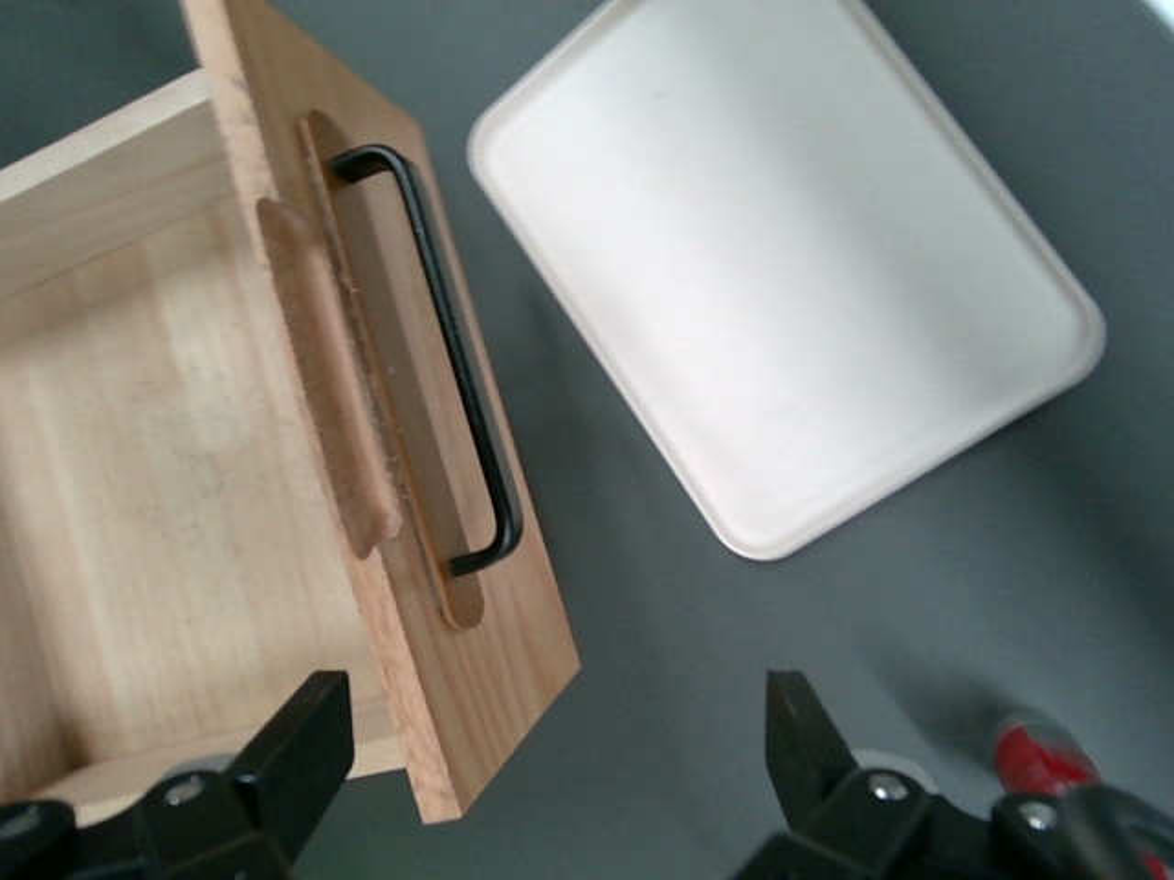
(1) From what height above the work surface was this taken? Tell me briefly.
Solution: It's 20 in up.
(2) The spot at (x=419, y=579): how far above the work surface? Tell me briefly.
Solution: Its height is 11 in.
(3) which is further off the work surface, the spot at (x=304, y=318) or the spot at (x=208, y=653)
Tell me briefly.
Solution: It's the spot at (x=304, y=318).
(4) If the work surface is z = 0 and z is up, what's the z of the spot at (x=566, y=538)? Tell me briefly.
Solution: Its height is 0 in.
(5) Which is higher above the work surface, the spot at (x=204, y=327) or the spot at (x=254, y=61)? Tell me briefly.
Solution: The spot at (x=254, y=61) is higher.
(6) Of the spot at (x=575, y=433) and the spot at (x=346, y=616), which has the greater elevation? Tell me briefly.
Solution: It's the spot at (x=346, y=616).
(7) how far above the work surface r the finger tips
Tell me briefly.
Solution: The tips are 14 in up.
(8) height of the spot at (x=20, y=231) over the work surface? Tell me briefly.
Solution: It's 10 in up.
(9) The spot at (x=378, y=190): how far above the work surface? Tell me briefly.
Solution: It's 10 in up.
